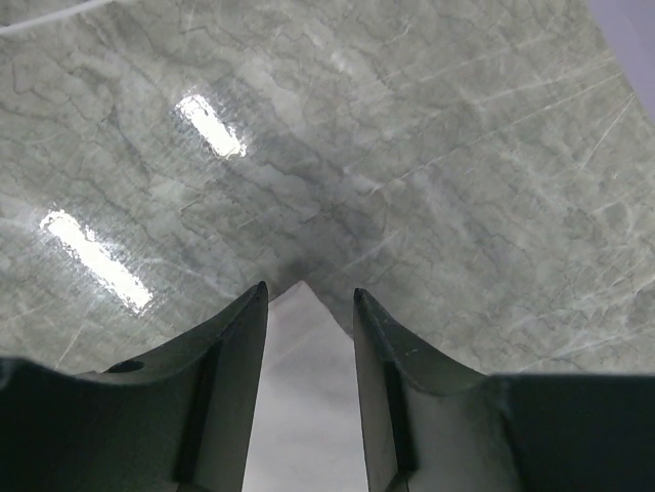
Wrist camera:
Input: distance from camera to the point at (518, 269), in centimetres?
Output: The point at (518, 269) sits about 18.6 centimetres away.
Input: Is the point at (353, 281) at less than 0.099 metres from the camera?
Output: No.
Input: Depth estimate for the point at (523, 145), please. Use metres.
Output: The point at (523, 145) sits about 0.176 metres away.
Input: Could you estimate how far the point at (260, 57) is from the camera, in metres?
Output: 0.153 metres.
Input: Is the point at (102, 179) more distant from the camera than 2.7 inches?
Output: Yes.
